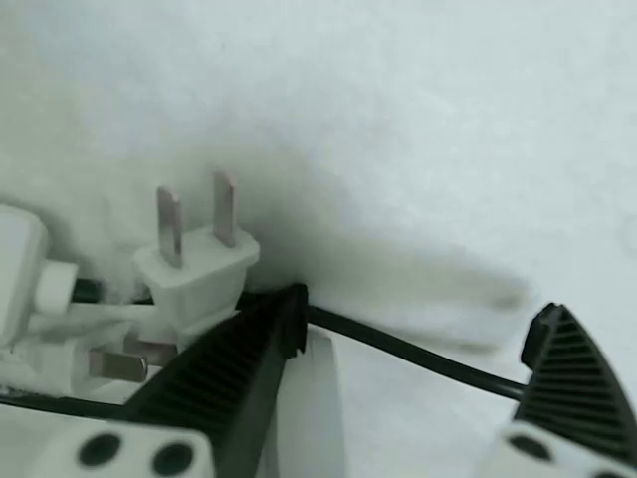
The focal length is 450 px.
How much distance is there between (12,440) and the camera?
0.529 feet

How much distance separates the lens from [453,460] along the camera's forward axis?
8.09 inches

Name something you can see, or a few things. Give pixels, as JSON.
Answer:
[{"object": "black cable", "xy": [418, 357]}]
